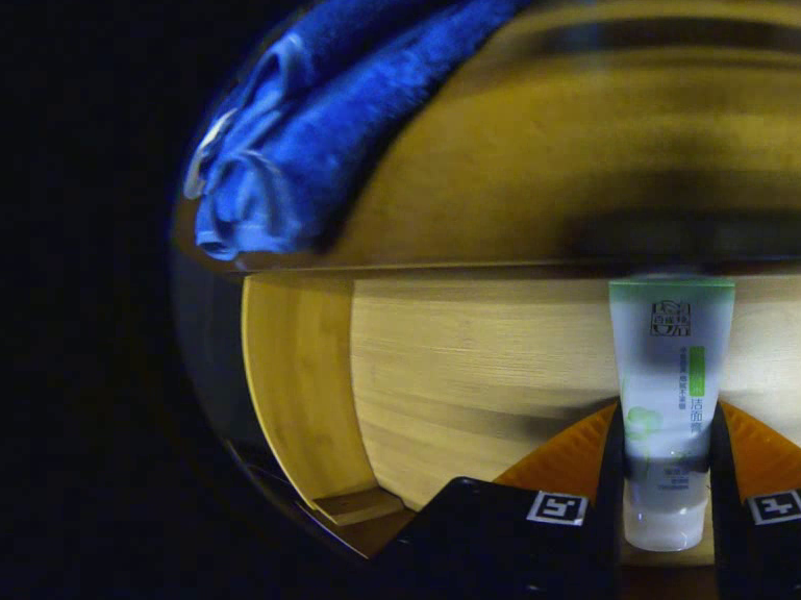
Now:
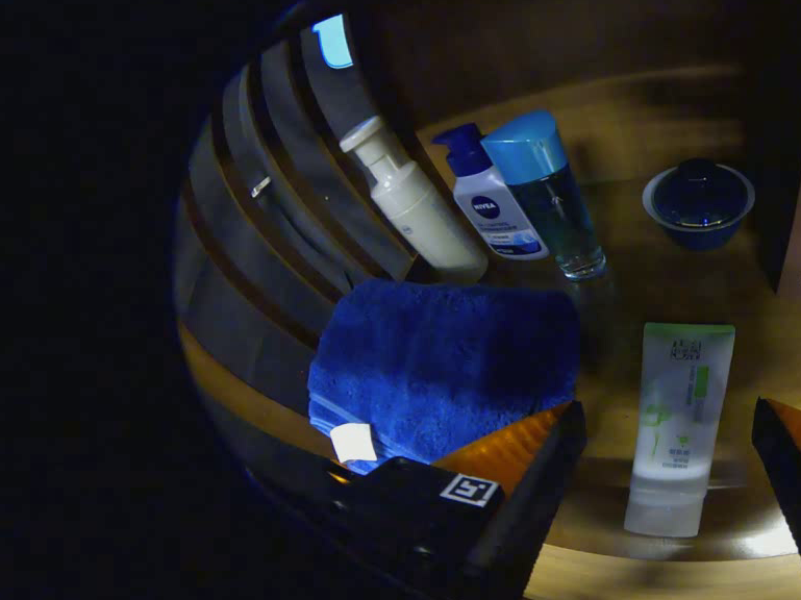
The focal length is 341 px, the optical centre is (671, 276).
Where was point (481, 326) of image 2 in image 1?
moved
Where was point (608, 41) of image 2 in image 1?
out of view
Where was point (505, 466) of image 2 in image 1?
on the gripper
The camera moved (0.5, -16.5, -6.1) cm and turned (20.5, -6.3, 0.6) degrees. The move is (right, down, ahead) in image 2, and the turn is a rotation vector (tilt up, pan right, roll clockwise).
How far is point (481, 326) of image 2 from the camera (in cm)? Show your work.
In image 1: it moved, so can't triangulate
Depth by eye ≈ 15.7 cm
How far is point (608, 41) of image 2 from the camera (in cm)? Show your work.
In image 1: out of view, so can't triangulate
Depth by eye ≈ 19.4 cm
